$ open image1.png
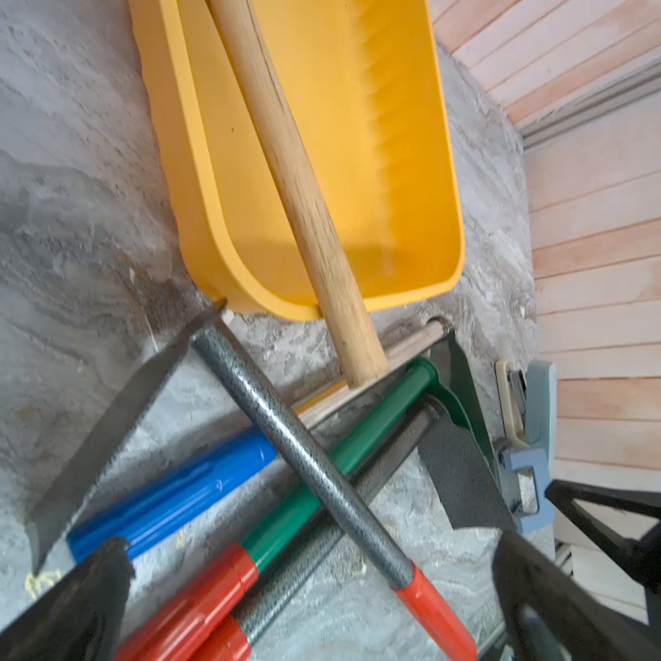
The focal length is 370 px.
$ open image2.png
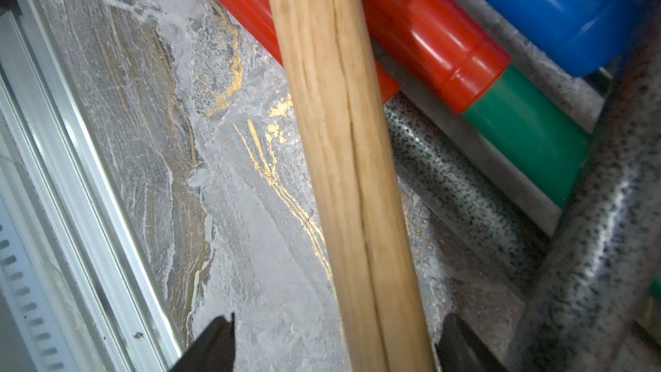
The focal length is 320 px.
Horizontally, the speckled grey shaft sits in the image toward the right.
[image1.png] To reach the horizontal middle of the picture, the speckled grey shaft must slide right.
